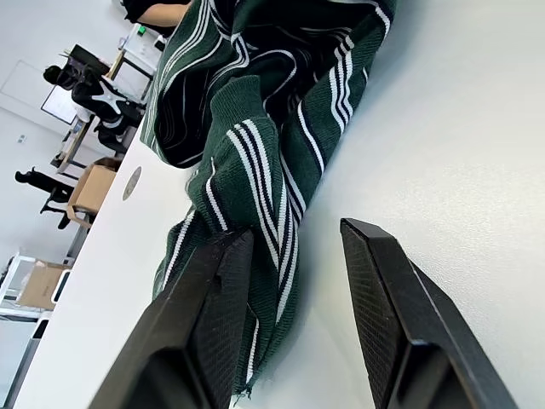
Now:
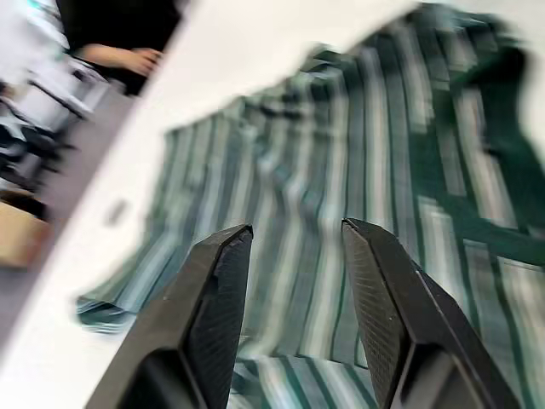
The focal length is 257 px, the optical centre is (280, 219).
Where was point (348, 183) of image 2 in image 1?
moved
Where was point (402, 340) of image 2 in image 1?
on the gripper
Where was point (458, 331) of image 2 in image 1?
on the gripper
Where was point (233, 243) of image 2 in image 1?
on the gripper
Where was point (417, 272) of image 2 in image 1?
on the gripper
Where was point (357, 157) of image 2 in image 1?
moved
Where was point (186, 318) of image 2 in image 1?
on the gripper
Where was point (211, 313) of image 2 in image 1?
on the gripper
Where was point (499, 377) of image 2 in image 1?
on the gripper
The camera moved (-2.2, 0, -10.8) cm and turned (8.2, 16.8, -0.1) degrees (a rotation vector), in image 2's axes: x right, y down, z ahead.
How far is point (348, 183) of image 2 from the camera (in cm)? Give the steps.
Match in image 1: it moved, so can't triangulate
Estimated depth: about 22.1 cm
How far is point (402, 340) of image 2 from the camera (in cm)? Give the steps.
Match in image 1: it moves with the camera, so can't triangulate
Estimated depth: about 5.3 cm
